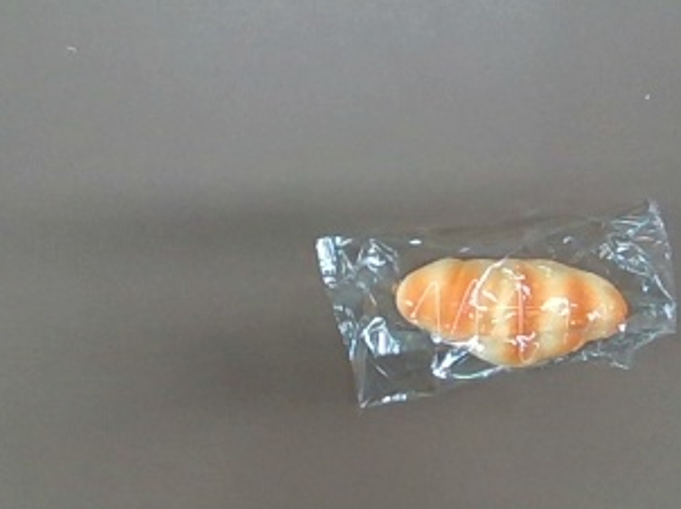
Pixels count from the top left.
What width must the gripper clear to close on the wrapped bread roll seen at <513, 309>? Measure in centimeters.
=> About 6.3 cm
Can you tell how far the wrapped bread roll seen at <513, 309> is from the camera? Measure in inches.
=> About 19.4 in
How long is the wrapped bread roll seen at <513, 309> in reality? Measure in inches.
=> About 5.2 in
